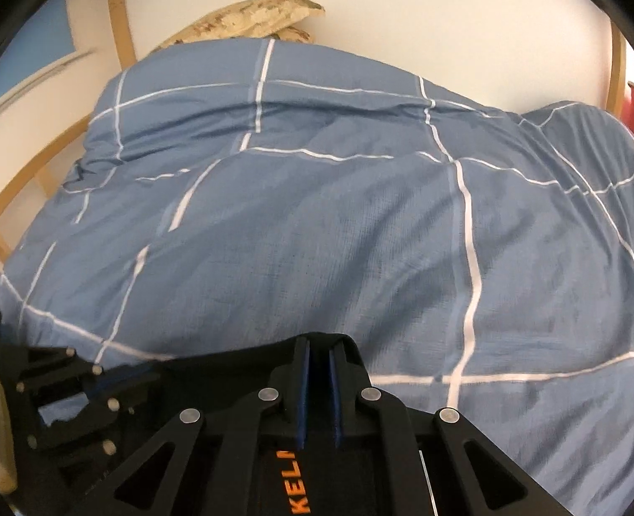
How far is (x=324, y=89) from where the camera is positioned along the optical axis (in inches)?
16.26

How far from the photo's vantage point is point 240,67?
14.68 inches

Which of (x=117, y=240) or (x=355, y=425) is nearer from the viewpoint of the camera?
(x=355, y=425)

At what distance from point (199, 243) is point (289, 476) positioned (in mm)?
208

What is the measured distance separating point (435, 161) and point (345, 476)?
343mm

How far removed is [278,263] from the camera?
8.04 inches

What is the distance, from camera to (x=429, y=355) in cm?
15.9

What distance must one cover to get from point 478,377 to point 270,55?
0.570 meters

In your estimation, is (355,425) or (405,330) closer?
(355,425)

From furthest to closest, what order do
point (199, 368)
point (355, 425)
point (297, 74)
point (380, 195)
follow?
point (297, 74)
point (380, 195)
point (199, 368)
point (355, 425)

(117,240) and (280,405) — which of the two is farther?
(117,240)

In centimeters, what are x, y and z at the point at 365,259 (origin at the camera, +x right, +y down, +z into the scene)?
(3.8, 0.1, 20.2)

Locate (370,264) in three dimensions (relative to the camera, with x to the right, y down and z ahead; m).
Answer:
(0.042, 0.005, 0.198)

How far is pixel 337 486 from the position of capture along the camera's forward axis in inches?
3.81

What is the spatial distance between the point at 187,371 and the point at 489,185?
354 mm

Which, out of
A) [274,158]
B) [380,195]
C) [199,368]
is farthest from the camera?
[274,158]

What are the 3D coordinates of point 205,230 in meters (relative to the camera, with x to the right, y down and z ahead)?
(-0.112, -0.028, 0.241)

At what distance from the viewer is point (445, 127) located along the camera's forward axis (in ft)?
1.337

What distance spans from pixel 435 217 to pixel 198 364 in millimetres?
231

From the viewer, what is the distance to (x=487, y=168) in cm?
28.4

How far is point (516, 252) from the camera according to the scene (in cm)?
19.6

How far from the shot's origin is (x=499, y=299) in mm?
173

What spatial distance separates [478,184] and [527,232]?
8.4 cm
